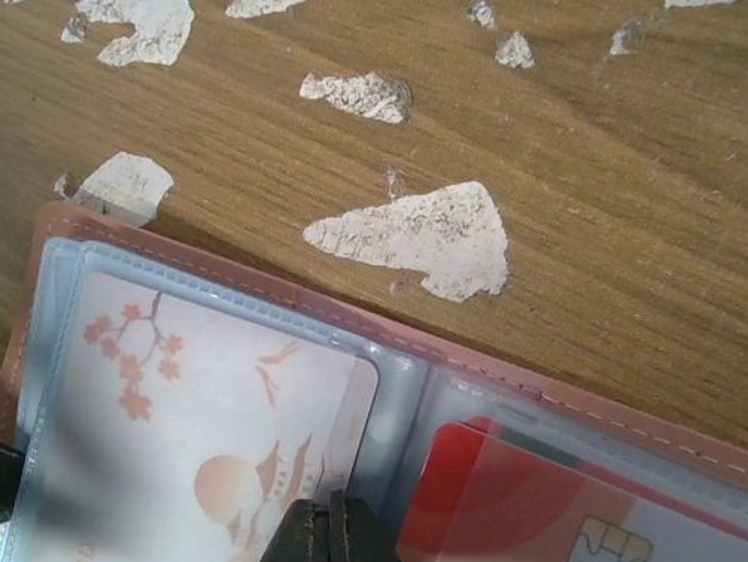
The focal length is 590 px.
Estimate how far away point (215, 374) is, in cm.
9.7
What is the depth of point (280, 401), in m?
0.09
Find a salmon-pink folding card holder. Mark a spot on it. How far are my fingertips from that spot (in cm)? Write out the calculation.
Where the fingertips would meet: at (330, 533), depth: about 9.6 cm
Salmon-pink folding card holder: at (184, 391), depth: about 9.9 cm
Ahead = object depth - fingertip depth = 9.9 - 9.6 = 0.3 cm
Right of the fingertips: about -2.5 cm
Down from the fingertips: about -2.3 cm
Straight-line distance = sqrt(ahead^2 + right^2 + down^2) = sqrt(0.3^2 + (-2.5)^2 + (-2.3)^2) = 3.4 cm
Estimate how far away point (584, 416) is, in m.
0.08
